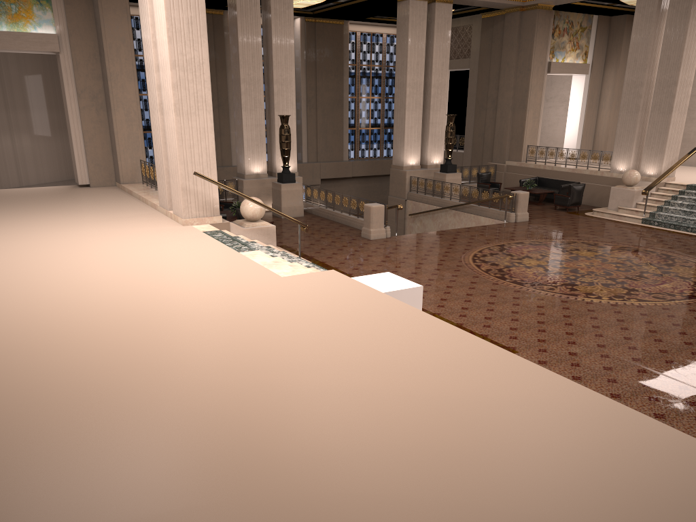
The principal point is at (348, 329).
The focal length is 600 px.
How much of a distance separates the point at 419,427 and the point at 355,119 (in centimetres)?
2530

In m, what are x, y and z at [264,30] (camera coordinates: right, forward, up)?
(-2.42, 17.43, 8.70)

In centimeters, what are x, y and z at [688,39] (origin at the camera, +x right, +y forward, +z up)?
(936, 1644, 798)

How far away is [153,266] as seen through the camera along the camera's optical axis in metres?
8.27

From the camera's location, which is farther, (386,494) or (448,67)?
(448,67)

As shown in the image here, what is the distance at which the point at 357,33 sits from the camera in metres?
26.1

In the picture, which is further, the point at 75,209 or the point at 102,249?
the point at 75,209

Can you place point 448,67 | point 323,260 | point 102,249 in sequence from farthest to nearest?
point 448,67, point 323,260, point 102,249

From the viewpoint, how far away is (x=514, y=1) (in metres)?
20.7

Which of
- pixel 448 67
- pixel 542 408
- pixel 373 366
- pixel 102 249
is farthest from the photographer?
pixel 448 67

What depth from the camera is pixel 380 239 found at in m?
14.6

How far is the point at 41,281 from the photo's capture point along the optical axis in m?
7.55

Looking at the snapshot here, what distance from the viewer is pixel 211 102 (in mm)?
10577

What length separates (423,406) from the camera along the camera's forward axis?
4.46 meters

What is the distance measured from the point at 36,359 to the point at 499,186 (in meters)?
18.8

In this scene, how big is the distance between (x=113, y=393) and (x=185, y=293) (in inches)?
104

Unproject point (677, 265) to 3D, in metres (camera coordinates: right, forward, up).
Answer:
(6.84, 12.41, 1.33)

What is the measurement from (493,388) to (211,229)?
732cm

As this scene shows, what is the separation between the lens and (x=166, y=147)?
1108cm

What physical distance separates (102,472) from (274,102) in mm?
15993

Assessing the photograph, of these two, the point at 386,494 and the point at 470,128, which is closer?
the point at 386,494

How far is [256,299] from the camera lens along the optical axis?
689 cm

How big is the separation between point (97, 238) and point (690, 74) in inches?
652
